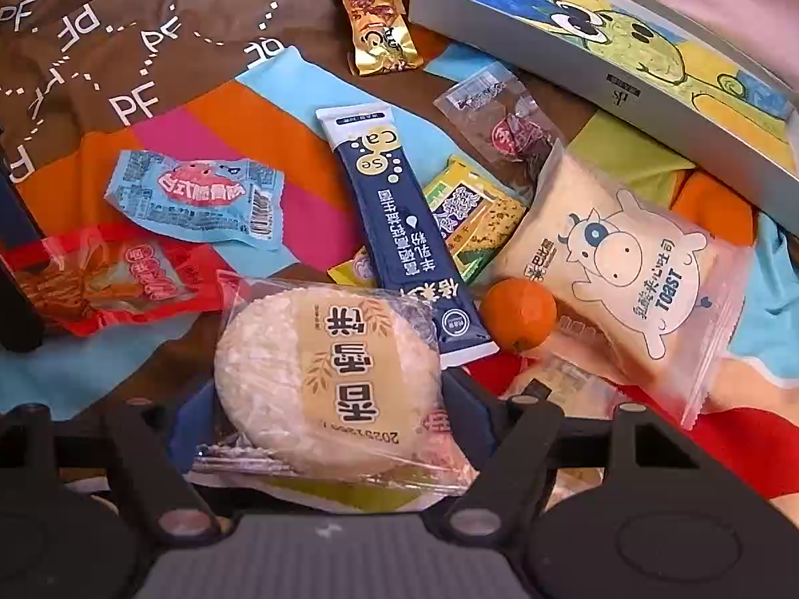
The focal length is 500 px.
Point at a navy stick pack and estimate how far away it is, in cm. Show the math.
Position in the image: (392, 230)
Opposite edges: (367, 247), (434, 218)
Span in the image = sqrt((434 - 367)**2 + (247 - 218)**2) = 73 px
Physical span ~ 3.6 cm
Distance from the camera = focal length * physical span / span in the image = 500 * 3.6 / 73 = 24.7 cm
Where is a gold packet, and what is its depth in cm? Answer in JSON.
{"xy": [379, 22], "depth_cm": 33.3}
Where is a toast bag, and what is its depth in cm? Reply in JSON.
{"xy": [613, 277], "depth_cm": 20.9}
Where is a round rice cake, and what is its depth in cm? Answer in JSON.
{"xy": [326, 370], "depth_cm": 13.3}
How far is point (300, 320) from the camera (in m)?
0.146
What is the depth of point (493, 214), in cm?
24.9
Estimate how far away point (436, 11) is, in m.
0.313
